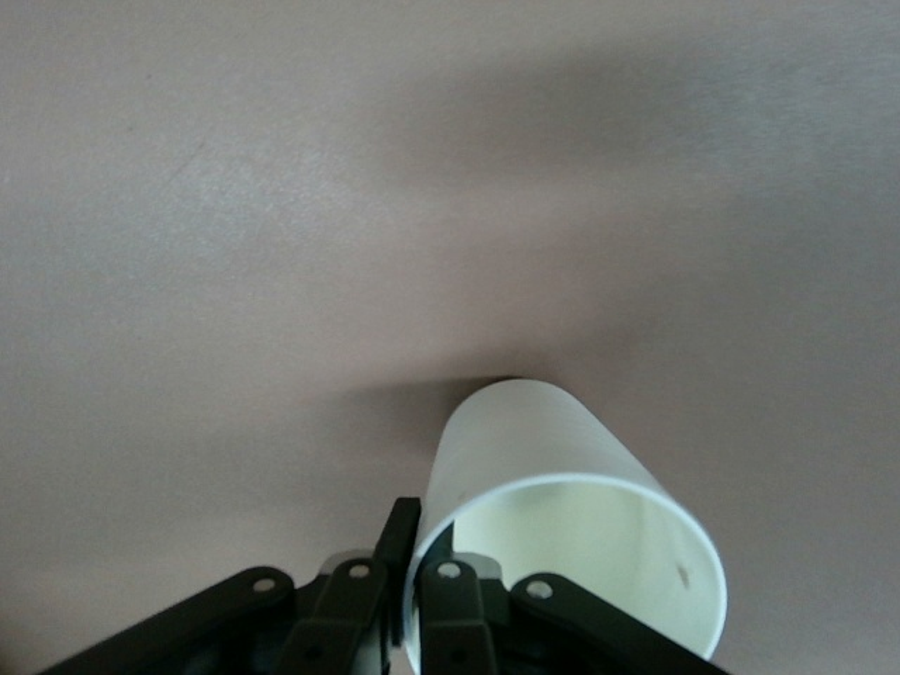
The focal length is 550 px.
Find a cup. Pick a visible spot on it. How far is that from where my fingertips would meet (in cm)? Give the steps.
Where the fingertips would meet: at (420, 549), depth: about 16.4 cm
Cup: at (544, 523), depth: about 20.0 cm
Forward = object depth - fingertip depth = 20.0 - 16.4 = 3.6 cm
Right of the fingertips: about 4.4 cm
Down from the fingertips: about 0.4 cm
Total distance = sqrt(forward^2 + right^2 + down^2) = sqrt(3.6^2 + 4.4^2 + 0.4^2) = 5.7 cm
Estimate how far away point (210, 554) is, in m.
0.22
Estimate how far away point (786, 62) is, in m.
0.16
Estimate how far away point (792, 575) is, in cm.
21.6
